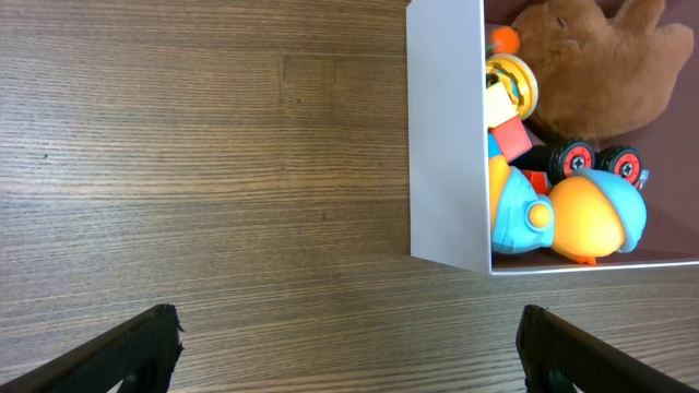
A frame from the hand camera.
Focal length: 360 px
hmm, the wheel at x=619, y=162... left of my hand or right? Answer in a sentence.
In the photo, the wheel at x=619, y=162 is found to the right of the gripper.
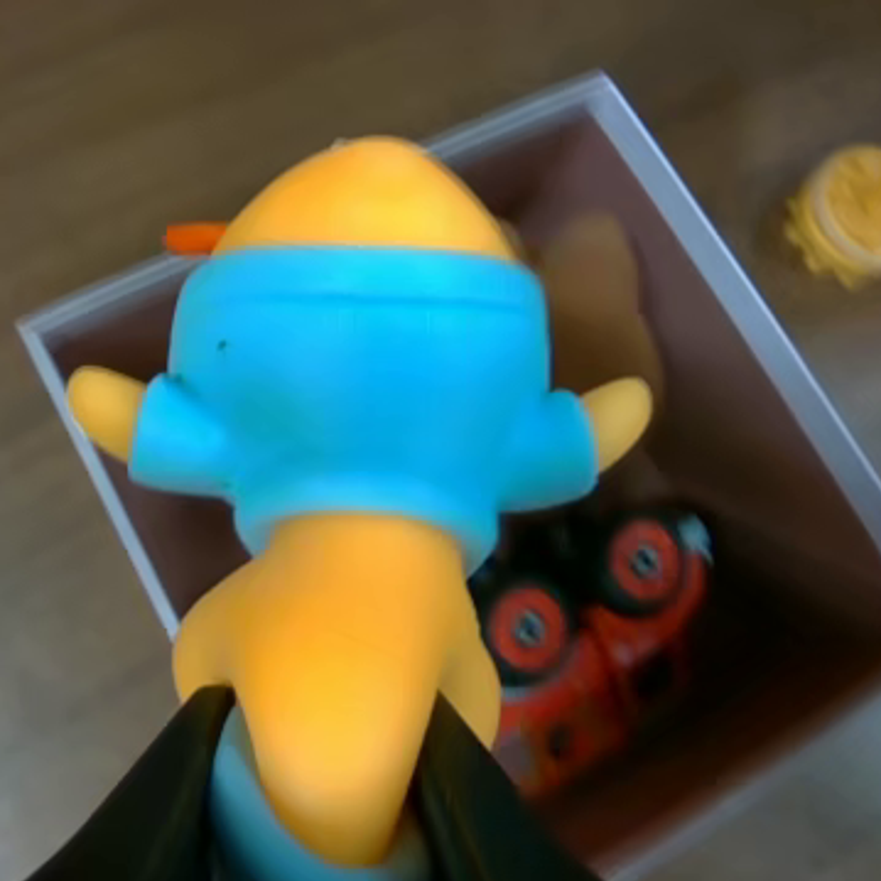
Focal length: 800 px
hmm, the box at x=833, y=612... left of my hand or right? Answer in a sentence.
In the photo, the box at x=833, y=612 is found to the right of the gripper.
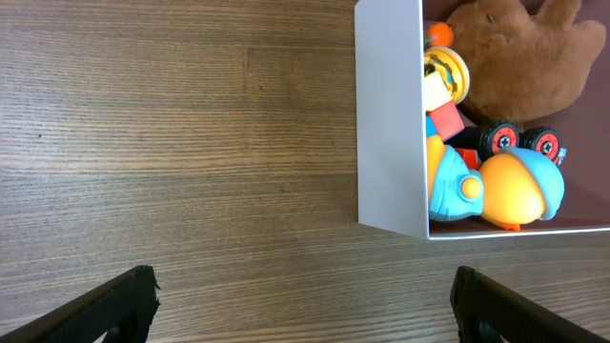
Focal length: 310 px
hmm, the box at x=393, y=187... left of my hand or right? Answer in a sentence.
In the photo, the box at x=393, y=187 is found to the right of the gripper.
